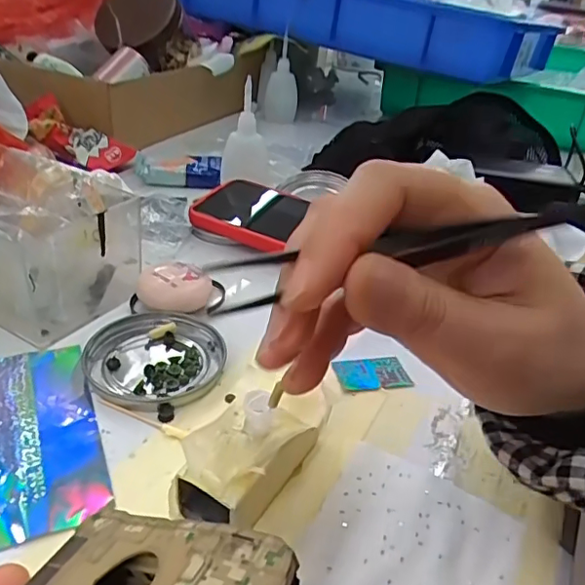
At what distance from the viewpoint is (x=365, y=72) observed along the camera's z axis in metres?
1.117

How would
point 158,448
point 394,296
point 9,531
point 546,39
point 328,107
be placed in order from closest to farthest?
1. point 394,296
2. point 9,531
3. point 158,448
4. point 546,39
5. point 328,107

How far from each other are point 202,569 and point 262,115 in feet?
2.400

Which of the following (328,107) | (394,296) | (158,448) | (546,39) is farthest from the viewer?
(328,107)

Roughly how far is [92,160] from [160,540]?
46.4cm

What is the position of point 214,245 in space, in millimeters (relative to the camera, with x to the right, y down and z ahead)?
(-64, -39, 455)

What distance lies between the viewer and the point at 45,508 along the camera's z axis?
0.787 feet

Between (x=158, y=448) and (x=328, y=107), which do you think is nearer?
(x=158, y=448)

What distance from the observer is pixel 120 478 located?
10.25 inches

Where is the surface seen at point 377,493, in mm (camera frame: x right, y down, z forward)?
(41, 97, 266)

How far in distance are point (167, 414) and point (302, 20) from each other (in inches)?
23.23

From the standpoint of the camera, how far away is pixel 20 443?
0.268 m

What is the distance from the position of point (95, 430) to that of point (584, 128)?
71.9cm

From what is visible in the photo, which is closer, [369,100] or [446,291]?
[446,291]

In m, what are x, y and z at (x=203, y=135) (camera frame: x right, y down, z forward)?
(-0.107, -0.190, 0.667)

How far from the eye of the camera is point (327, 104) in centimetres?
104.7

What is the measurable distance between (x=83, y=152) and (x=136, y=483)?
0.394 meters

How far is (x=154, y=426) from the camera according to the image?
11.23 inches

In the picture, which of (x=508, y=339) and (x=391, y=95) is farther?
(x=391, y=95)

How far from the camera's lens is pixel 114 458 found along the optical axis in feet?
0.881

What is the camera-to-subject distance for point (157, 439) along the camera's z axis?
279mm

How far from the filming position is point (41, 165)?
0.380m

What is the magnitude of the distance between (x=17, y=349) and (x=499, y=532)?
27.7 centimetres
